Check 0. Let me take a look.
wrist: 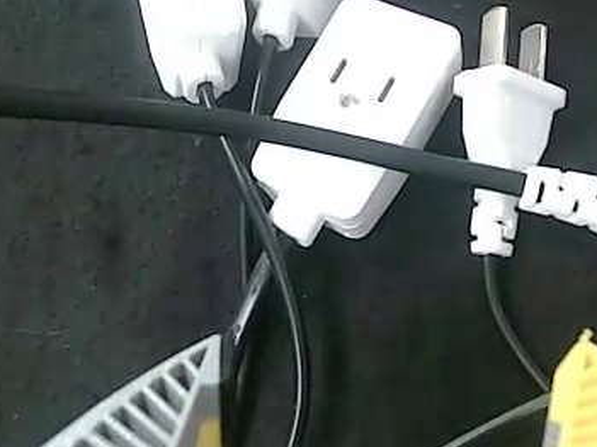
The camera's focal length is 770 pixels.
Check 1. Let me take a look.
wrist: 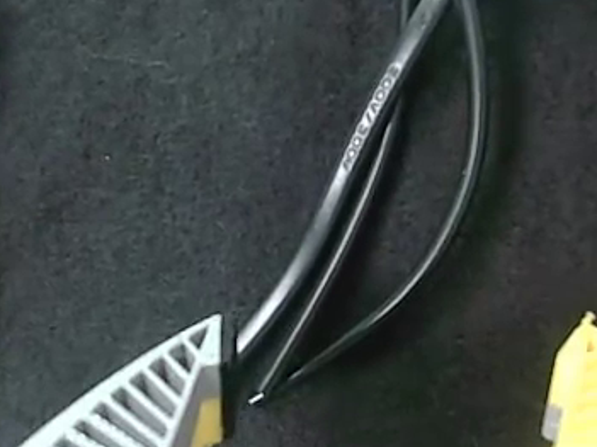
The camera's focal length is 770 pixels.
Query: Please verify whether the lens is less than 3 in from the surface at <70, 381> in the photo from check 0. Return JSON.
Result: {"result": false}
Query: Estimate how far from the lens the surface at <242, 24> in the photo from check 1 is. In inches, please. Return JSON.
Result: {"result_in": 5.9}
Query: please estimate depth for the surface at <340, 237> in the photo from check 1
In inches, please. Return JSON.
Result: {"result_in": 5.4}
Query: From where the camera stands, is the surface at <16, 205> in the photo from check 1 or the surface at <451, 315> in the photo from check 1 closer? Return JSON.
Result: {"result": "surface at <451, 315> in the photo from check 1"}
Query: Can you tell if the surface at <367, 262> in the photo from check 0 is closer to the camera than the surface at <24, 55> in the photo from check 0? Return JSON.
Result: {"result": true}
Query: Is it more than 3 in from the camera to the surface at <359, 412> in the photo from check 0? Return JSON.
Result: {"result": true}
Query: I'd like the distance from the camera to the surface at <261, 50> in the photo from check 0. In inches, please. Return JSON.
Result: {"result_in": 7.4}
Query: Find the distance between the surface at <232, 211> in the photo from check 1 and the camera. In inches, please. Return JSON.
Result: {"result_in": 5.7}
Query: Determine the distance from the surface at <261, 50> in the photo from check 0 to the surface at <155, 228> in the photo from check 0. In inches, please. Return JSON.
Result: {"result_in": 2.0}
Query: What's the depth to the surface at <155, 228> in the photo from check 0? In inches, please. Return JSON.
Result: {"result_in": 7.4}
